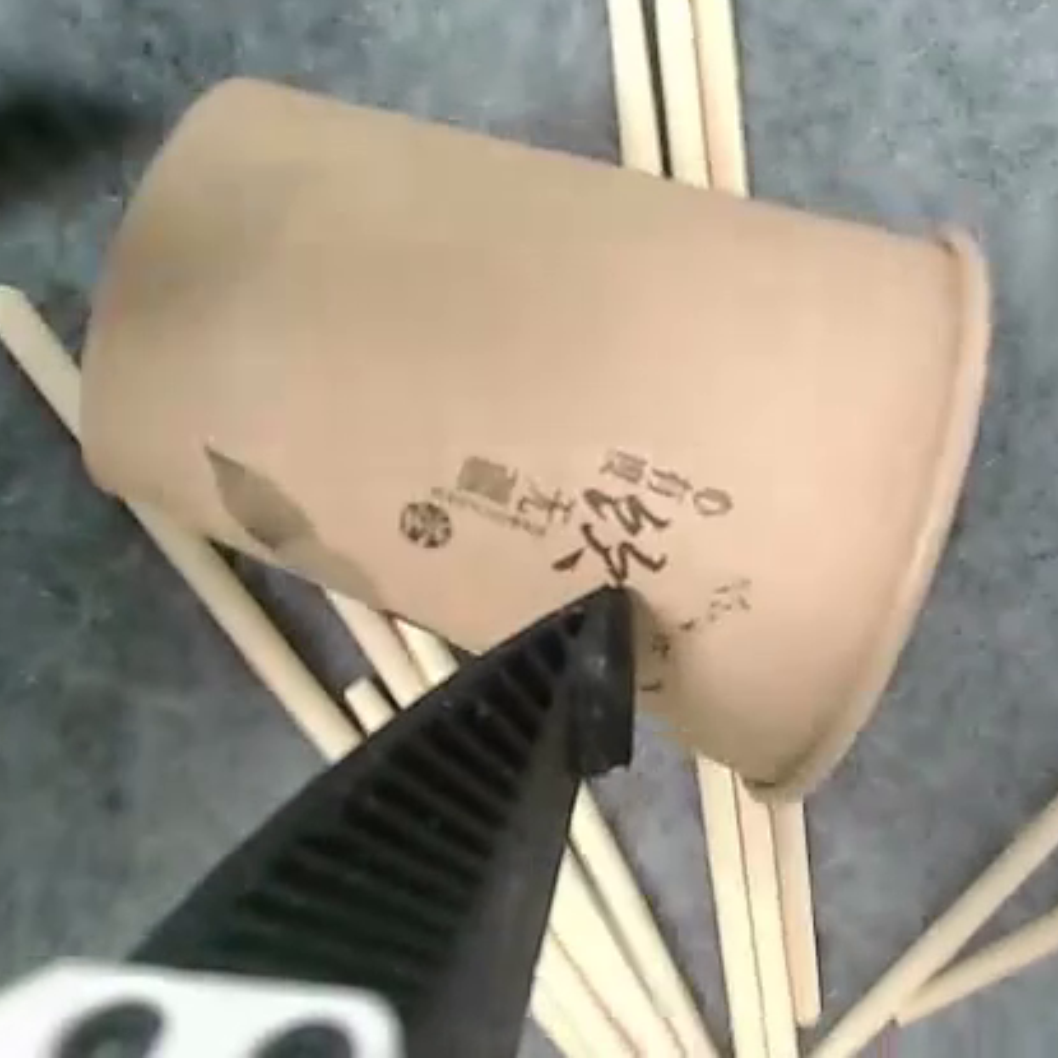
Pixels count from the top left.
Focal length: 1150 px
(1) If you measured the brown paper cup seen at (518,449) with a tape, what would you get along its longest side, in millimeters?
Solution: I'd say 111 mm.
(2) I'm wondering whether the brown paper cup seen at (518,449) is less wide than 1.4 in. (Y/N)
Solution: N
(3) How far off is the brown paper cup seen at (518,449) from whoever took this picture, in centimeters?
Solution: 13.9 cm from the camera.
